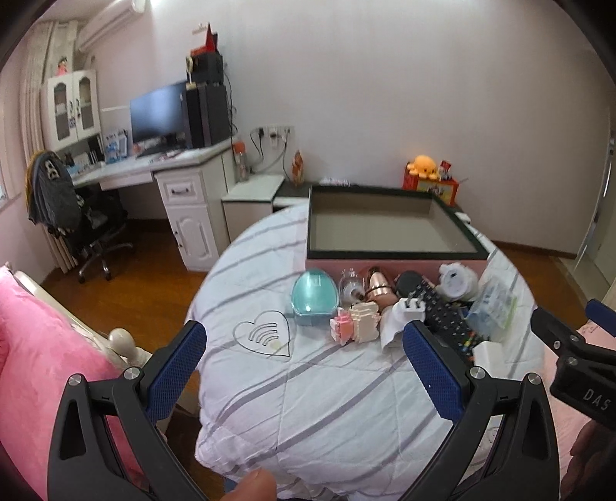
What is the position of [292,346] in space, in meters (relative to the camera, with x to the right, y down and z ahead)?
(-0.011, 0.100, 0.243)

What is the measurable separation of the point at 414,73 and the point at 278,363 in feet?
5.304

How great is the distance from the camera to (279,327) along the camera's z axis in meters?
0.264

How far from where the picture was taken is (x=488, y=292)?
0.780 ft

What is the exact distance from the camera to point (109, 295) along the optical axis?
1.218 m

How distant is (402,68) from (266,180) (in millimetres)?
1162

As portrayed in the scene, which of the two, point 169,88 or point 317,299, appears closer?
point 317,299

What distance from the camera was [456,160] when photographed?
1.295 m

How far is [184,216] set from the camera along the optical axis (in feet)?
3.898

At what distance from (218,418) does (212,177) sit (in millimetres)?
1193

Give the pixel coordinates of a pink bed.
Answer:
(34, 347)

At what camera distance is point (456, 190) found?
48.22 inches

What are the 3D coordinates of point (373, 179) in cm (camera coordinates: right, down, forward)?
(47.7, -50.0, 149.0)

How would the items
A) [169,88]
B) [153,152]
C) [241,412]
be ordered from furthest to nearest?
[153,152], [169,88], [241,412]

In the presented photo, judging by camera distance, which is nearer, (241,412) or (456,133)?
(241,412)

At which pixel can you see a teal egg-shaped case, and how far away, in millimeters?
[314,295], 267 millimeters

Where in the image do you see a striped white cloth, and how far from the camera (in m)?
(308,392), 0.199 m

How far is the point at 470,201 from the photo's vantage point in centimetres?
144.0

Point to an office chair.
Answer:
(77, 219)

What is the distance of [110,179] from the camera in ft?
3.509

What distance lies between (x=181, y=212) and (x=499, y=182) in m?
2.212

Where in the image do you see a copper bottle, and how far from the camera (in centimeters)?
[379,287], 26.8 centimeters
